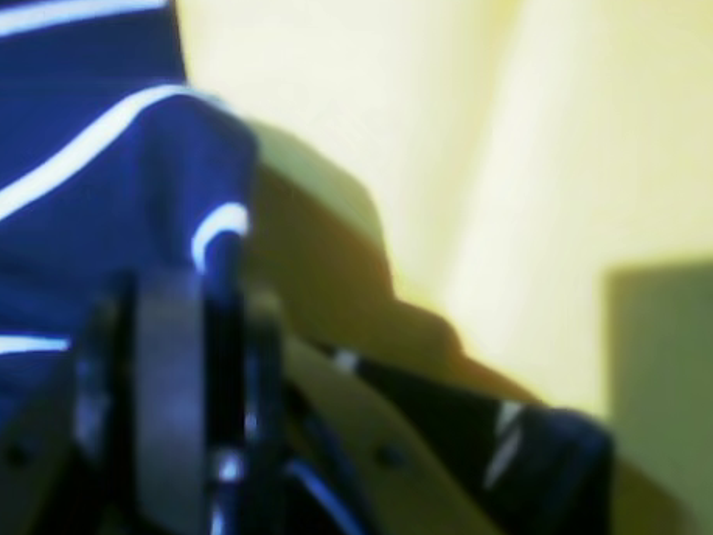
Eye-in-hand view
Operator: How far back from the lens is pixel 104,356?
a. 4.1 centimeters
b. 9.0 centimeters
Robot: b
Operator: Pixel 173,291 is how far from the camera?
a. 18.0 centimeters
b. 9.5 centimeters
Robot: b
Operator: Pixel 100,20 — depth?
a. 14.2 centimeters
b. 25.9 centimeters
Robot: a
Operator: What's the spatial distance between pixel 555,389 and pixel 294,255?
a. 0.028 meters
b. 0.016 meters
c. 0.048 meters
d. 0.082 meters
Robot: c
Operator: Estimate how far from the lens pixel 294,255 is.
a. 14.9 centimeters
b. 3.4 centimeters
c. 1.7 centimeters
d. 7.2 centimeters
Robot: a
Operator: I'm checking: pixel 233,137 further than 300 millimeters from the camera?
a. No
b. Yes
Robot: a
